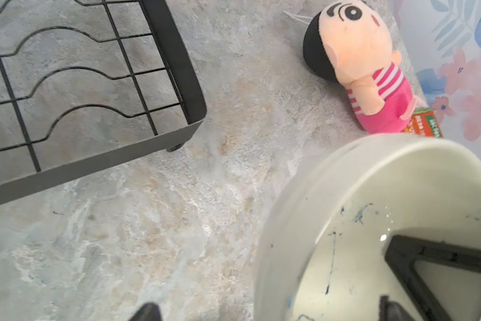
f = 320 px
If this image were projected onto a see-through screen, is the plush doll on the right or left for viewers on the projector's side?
right
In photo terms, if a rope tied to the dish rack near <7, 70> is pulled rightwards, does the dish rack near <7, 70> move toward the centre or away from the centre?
toward the centre
